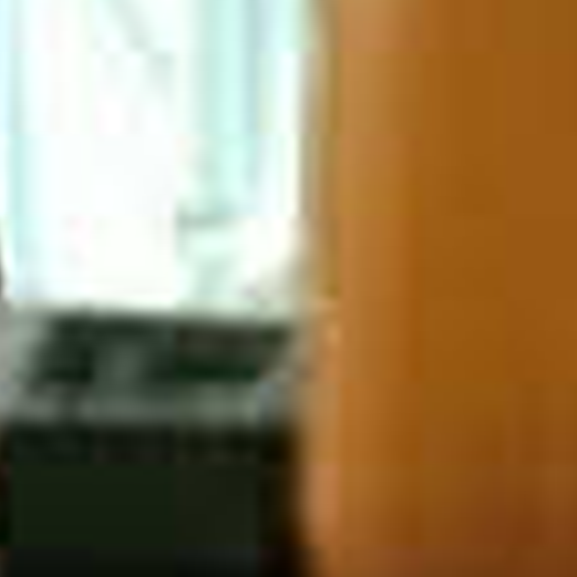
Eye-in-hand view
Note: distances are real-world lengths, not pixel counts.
Q1. What is the Euclidean distance between point (108,97) and point (510,386)?
A1. Close to 25.0 cm.

Q2. Need to know if point (200,180) is further from the camera than point (489,262).
A2. yep

Q3. distance camera point (56,242)
A3. It's about 30.9 cm away.

Q4. Where along the depth axis is point (510,386), counting from the camera?
A4. It's 4.2 cm away.

Q5. Between point (489,242) and point (108,97), which is nearer the lens?
A5. Closer: point (489,242)

Q6. At what distance from the camera does point (458,530) appear?
A6. That's 4.5 cm.

